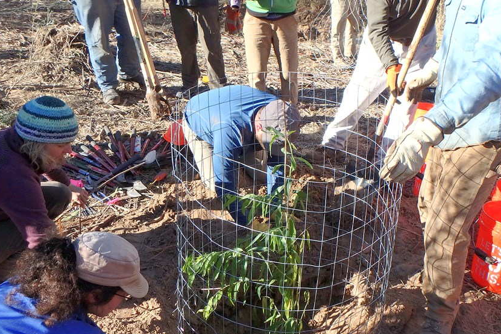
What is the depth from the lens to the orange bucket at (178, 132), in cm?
420.7
